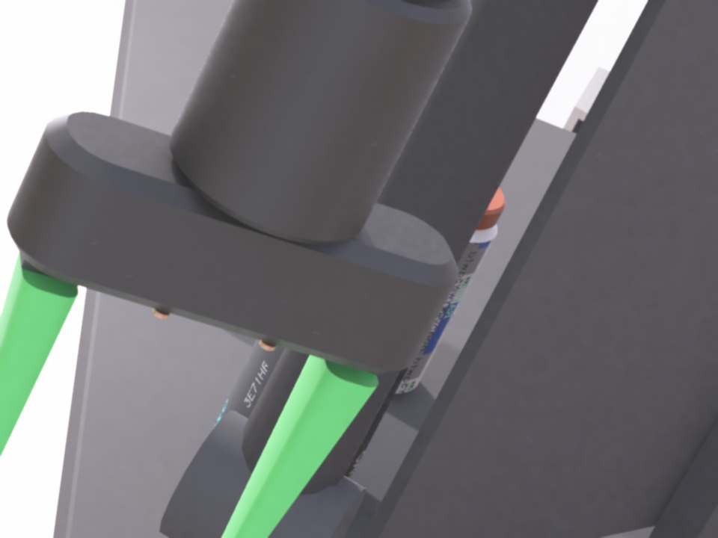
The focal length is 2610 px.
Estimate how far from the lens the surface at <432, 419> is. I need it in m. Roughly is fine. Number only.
1.2
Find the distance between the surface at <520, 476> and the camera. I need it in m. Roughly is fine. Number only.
1.3
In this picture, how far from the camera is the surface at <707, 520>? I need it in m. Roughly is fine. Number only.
1.4
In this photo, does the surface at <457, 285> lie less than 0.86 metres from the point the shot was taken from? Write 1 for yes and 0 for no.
0
